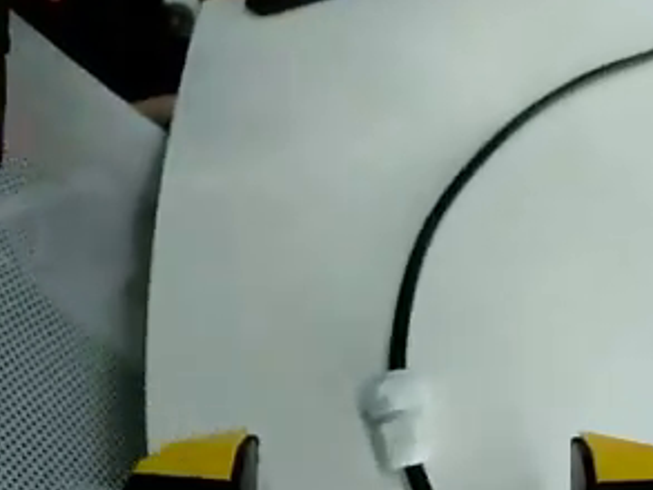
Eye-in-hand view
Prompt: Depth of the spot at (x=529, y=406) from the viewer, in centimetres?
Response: ~15 cm

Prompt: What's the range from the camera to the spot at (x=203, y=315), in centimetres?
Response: ~21 cm

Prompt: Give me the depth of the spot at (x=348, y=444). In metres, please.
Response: ~0.16 m

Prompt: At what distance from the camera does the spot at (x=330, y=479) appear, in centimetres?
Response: ~15 cm

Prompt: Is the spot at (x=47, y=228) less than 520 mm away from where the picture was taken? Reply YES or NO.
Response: YES

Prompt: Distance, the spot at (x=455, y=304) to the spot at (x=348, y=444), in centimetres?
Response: ~7 cm

